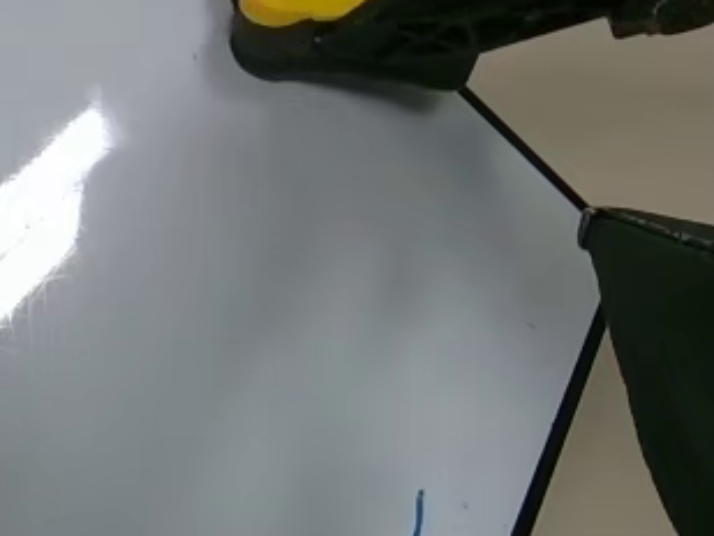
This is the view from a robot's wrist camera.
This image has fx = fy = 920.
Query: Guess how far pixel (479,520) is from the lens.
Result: 0.218 m.
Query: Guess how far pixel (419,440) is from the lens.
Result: 0.218 m.
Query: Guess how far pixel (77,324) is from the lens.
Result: 0.177 m.
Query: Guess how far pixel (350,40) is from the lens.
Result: 0.226 m.
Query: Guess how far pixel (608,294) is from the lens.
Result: 0.106 m.
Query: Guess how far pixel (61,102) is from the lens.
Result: 0.195 m.
